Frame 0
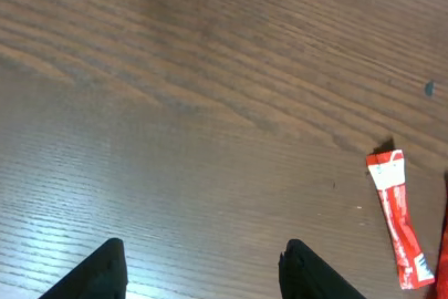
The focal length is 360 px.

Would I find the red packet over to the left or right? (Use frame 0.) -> right
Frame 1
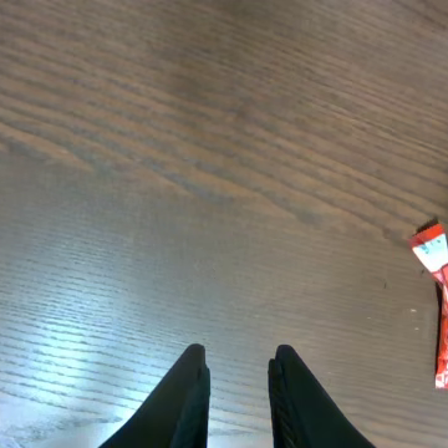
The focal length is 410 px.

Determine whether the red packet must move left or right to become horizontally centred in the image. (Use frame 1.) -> left
